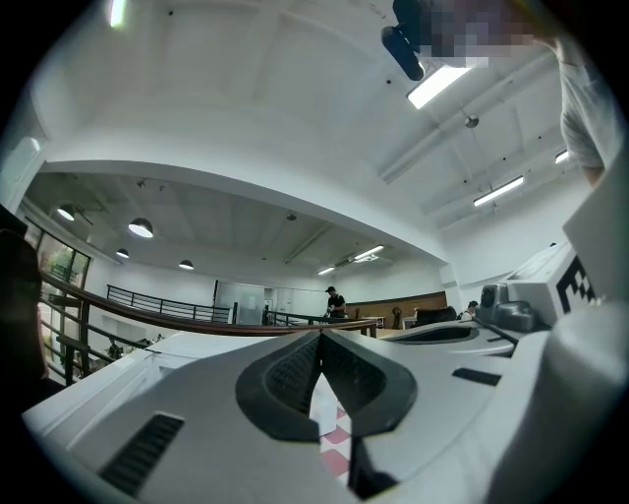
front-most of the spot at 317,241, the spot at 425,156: The spot at 425,156
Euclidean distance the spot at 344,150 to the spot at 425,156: 1.36 m
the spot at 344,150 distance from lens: 2.15 m
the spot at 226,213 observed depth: 3.61 m
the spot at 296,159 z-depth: 1.56 m
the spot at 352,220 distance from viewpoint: 1.76 m
